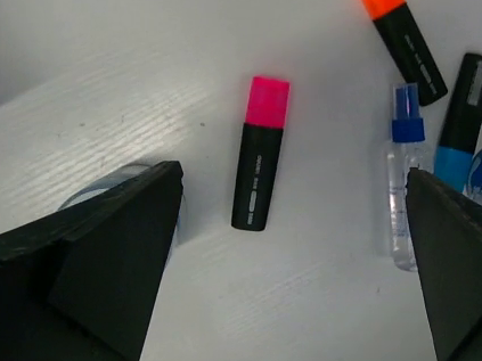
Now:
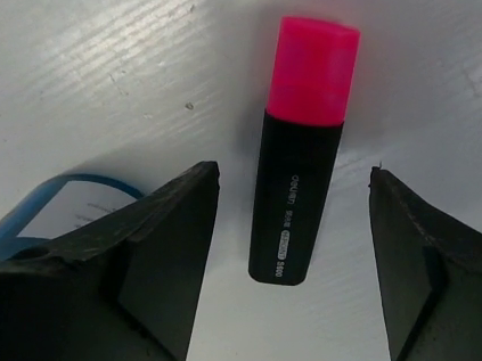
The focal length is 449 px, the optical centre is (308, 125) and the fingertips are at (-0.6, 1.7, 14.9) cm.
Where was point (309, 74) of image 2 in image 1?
[266, 101]
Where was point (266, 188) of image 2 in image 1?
[243, 165]
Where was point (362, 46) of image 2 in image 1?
[292, 89]
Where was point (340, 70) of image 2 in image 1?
[281, 100]
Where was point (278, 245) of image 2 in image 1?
[249, 201]
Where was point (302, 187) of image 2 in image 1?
[263, 162]
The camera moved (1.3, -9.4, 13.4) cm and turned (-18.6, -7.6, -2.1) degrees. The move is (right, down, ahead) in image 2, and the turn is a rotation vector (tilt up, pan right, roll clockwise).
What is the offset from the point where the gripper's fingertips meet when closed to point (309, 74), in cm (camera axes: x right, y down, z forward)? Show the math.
In image 1: (266, 101)
Lens distortion: small
Without the rotation = (266, 101) rotated by (18.6, 7.6, 2.1) degrees = (329, -54)
Parallax in y = -54 − 74 = -128 px
Pixels from centre = -54 − 125 = -179 px
Depth = (focal length × move down − pixels from centre × move ahead) ÷ parallax = (449 × (-9.4) − (-179) × 13.4) ÷ (-128) = (-4220.6 − (-2398.6)) ÷ (-128) = -1822 ÷ (-128) = 14.2 cm
Right of the camera = (x − centre x) × depth ÷ focal length = (309 − 308) × 14.2 ÷ 449 = 0.0 cm
Down from the camera = (y − centre y) × depth ÷ focal length = (74 − 125) × 14.2 ÷ 449 = -1.6 cm
Offset = (right, down, depth) − fingertips = (0.0, -1.6, 14.2) − (-0.6, 1.7, 14.9) = (0.6, -3.3, -0.7) cm
Between the fingers? no
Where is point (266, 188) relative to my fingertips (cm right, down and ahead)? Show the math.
In image 1: (243, 165)
Lens distortion: small
Without the rotation = (243, 165) rotated by (18.6, 7.6, 2.1) degrees = (304, 16)
Parallax in y = 16 − 188 = -172 px
Pixels from centre = 16 − 125 = -109 px
Depth = (focal length × move down − pixels from centre × move ahead) ÷ parallax = (449 × (-9.4) − (-109) × 13.4) ÷ (-172) = (-4220.6 − (-1460.6)) ÷ (-172) = -2760 ÷ (-172) = 16.0 cm
Right of the camera = (x − centre x) × depth ÷ focal length = (266 − 308) × 16.0 ÷ 449 = -1.5 cm
Down from the camera = (y − centre y) × depth ÷ focal length = (188 − 125) × 16.0 ÷ 449 = 2.2 cm
Offset = (right, down, depth) − fingertips = (-1.5, 2.2, 16.0) − (-0.6, 1.7, 14.9) = (-0.9, 0.5, 1.1) cm
Between the fingers? maybe
